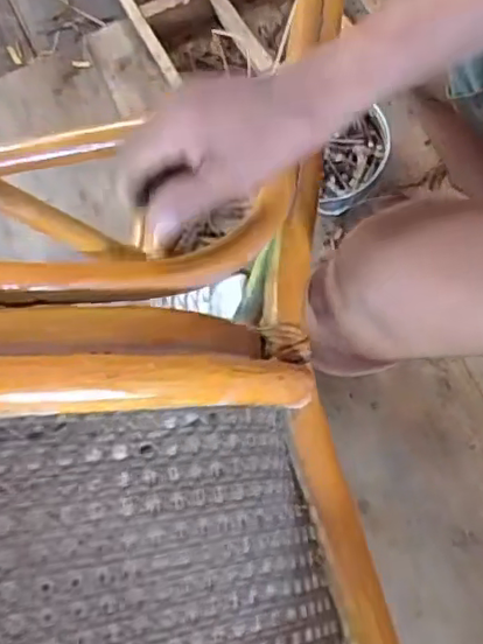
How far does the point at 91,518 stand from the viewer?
351mm

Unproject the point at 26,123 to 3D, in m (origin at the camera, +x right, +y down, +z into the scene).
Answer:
(-0.308, -0.299, 1.028)

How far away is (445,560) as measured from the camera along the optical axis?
0.774m

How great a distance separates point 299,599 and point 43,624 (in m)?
0.139

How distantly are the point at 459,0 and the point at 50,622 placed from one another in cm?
35.8

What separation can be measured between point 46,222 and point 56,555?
430mm

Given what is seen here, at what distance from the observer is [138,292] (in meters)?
0.389

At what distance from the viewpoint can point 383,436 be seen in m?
0.810

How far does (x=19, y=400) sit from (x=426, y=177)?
685 mm

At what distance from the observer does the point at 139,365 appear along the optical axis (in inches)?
13.61

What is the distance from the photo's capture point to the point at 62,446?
1.152 ft

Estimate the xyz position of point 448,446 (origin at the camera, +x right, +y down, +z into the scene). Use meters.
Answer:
(0.248, 0.144, 0.797)

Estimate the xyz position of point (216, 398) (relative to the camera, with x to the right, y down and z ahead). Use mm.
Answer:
(-10, 37, 368)

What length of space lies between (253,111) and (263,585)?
250 millimetres

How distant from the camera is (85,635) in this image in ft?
1.081

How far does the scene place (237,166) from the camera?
1.179 ft

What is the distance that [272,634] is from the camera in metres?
0.376
